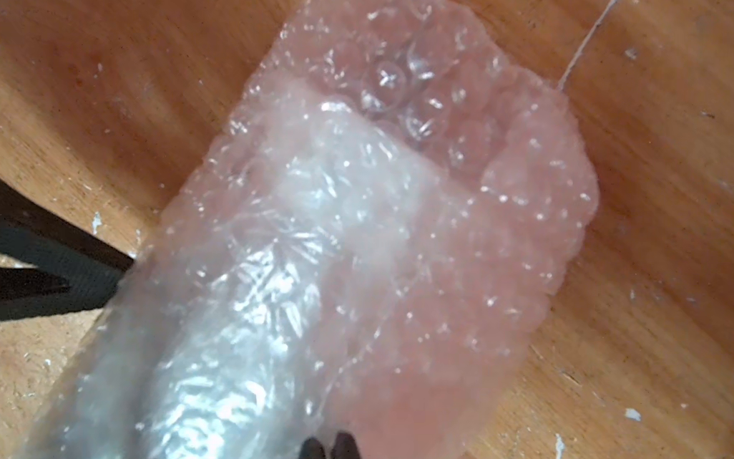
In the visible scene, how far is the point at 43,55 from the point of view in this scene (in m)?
0.18

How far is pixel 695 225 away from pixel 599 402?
0.06m

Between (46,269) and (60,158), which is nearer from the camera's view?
(46,269)

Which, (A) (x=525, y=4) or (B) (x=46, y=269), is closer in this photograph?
(B) (x=46, y=269)

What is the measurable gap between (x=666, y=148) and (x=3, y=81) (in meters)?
0.25

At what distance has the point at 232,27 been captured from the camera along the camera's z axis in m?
0.17

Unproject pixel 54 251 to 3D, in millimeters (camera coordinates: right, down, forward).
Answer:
(-76, 5, 112)

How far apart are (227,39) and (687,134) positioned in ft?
0.54

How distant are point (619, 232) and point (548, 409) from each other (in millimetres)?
60

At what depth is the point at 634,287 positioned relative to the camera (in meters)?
0.17

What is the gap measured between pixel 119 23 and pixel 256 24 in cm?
5.6

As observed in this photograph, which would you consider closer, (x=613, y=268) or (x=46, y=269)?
(x=46, y=269)

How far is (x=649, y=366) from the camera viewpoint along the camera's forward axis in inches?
6.63

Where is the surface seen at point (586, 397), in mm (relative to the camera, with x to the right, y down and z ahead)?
(72, 51, 170)

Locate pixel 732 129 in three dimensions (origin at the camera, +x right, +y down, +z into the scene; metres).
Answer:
(0.119, -0.031, 0.165)

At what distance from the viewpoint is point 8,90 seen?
18.2 cm

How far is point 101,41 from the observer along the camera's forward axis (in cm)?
17.8

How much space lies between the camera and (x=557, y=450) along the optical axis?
0.562ft

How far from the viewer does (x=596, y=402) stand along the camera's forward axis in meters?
0.17

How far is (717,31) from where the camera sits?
0.16 metres

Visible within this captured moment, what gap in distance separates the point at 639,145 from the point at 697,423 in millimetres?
85
